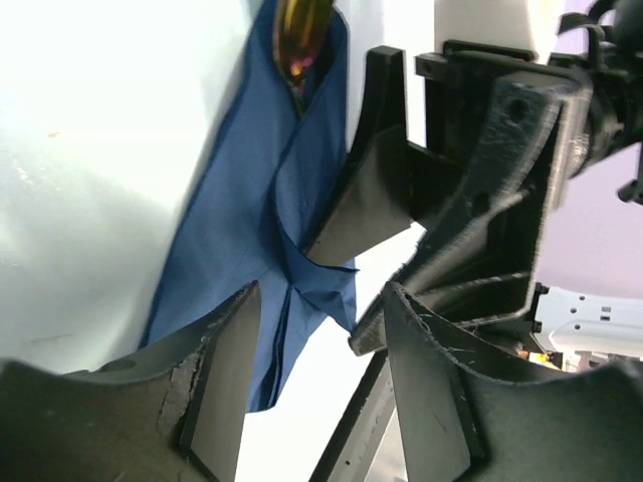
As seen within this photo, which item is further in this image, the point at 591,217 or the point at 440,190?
the point at 591,217

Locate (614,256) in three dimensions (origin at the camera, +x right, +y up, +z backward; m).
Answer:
(0.510, -0.022, -0.684)

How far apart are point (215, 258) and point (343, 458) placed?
289mm

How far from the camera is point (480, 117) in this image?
0.552 feet

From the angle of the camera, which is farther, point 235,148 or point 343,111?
point 343,111

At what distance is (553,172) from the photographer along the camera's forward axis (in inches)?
5.65

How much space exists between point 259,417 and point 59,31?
19.6 cm

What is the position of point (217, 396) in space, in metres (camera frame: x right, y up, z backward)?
(-0.025, -0.036, -0.092)

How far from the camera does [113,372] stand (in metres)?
0.07

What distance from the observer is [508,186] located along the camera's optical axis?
0.14 meters

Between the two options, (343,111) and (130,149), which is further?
(343,111)

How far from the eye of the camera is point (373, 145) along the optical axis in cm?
19.6

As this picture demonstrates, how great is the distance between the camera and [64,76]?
0.324ft

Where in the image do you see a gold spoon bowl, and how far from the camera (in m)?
(300, 30), 0.168 m

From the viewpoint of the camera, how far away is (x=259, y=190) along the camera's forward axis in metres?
0.18

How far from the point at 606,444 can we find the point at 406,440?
3.28 inches

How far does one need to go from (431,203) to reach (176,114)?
0.450ft

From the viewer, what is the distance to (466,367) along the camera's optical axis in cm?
7.2
